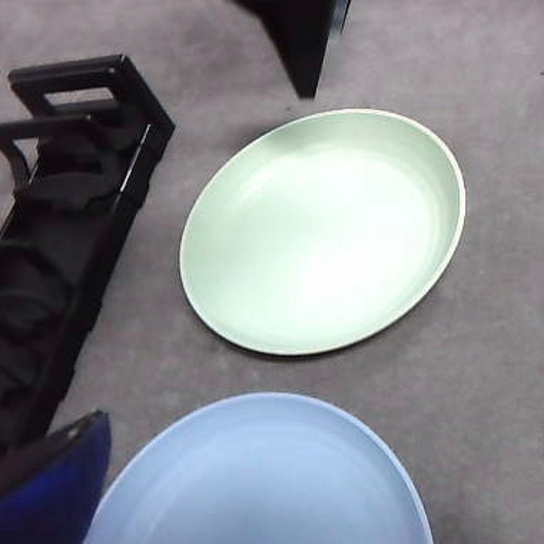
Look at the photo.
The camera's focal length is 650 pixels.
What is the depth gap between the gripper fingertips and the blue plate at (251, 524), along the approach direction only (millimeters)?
179 mm

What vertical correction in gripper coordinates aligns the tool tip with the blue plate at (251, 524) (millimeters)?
Down: 172 mm

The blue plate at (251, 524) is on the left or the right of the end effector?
Left

